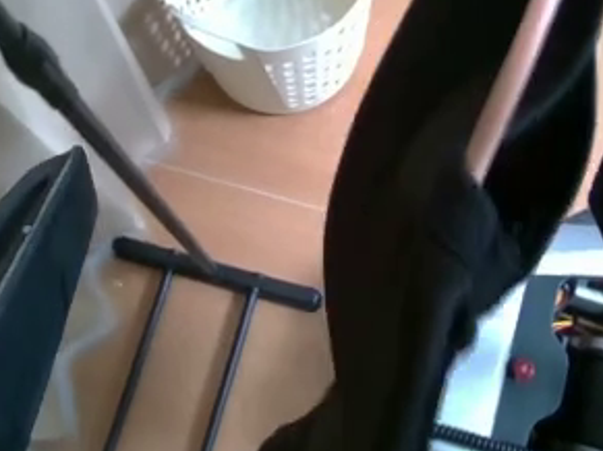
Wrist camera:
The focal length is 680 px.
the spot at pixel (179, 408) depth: 122 cm
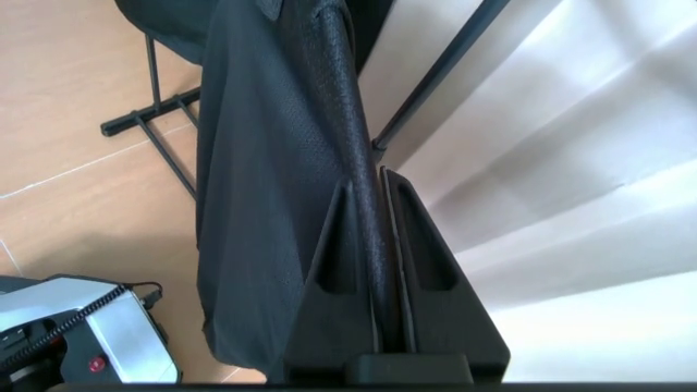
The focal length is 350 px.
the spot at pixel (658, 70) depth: 35 cm
